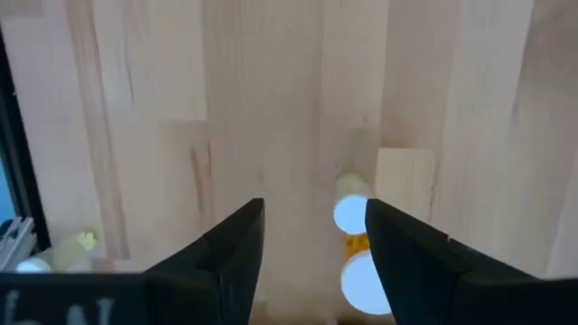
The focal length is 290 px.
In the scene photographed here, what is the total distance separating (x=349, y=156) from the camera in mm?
236

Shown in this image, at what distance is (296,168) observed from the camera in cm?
24.5

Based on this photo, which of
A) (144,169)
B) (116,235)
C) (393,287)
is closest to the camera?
(393,287)

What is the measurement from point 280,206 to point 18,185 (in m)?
0.269

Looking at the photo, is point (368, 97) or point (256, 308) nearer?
point (368, 97)

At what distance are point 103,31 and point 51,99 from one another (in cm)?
8.6

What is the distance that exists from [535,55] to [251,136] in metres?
0.214

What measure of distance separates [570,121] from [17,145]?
0.474 m

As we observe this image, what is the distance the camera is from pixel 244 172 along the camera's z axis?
0.253 meters

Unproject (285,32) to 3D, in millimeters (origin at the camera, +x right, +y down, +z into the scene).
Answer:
(-2, -96, 221)

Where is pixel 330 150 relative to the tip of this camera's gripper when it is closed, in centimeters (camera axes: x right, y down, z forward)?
(2.3, -2.5, 12.8)

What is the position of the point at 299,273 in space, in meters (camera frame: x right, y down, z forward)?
(0.010, 0.106, 0.269)

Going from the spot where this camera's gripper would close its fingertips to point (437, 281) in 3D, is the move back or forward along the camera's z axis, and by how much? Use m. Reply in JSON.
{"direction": "back", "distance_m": 0.045}

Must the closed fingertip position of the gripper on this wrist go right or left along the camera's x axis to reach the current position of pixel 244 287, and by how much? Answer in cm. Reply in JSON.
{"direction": "left", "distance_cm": 2.2}

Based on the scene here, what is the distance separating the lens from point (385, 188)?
0.238 m

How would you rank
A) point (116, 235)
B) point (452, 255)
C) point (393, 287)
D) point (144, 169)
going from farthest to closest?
point (116, 235)
point (144, 169)
point (393, 287)
point (452, 255)

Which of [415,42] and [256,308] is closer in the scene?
[415,42]

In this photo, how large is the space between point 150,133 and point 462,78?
0.257m

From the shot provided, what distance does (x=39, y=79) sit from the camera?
26.3cm

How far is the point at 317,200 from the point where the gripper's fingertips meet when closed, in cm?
14.2

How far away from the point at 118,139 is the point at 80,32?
9.5 centimetres

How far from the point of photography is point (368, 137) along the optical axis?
0.230m

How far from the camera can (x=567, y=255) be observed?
228 millimetres

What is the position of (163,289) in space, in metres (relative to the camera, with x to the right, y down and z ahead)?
(-0.015, 0.015, 0.034)

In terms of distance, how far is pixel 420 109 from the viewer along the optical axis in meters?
0.219

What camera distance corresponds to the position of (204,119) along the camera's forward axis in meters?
0.247

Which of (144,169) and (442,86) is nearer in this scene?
(442,86)
